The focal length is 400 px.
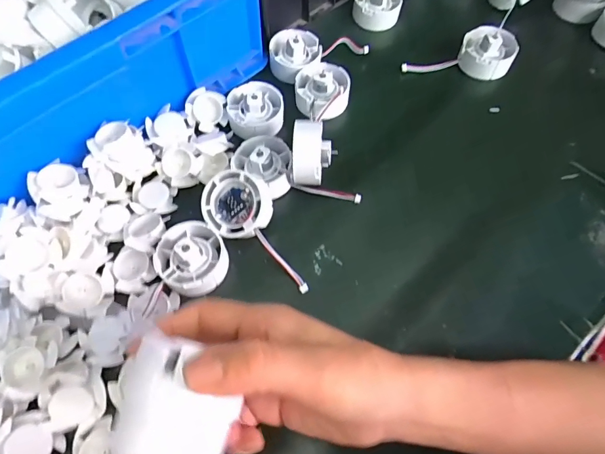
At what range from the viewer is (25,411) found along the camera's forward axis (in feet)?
0.89

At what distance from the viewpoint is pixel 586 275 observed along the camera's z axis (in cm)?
31.6

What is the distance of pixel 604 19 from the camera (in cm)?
44.9

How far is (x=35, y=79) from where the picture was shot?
0.878ft

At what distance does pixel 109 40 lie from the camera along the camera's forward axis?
0.28 metres

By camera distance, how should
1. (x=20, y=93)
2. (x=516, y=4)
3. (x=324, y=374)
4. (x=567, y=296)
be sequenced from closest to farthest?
(x=324, y=374)
(x=20, y=93)
(x=567, y=296)
(x=516, y=4)

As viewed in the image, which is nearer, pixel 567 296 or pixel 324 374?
pixel 324 374

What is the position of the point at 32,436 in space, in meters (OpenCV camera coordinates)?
(-0.172, 0.134, 0.254)

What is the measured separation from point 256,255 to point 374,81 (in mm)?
239

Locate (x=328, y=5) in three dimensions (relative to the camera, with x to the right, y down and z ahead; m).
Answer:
(0.030, -0.258, 0.465)

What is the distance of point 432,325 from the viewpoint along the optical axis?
0.30m

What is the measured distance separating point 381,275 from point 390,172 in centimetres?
10.3

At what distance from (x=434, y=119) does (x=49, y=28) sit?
0.35 metres

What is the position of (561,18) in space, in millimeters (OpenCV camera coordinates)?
(304, -246, 469)

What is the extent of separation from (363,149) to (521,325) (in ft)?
0.67

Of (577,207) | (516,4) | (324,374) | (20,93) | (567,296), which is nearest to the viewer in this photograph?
(324,374)

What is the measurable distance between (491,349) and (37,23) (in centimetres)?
43.5

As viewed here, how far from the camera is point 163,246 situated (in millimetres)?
323

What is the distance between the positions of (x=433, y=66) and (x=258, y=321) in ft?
1.17

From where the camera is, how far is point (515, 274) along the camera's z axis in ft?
1.07

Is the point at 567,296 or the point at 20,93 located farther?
the point at 567,296

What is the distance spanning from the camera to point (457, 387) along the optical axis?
0.685 ft

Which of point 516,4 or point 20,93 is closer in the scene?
point 20,93
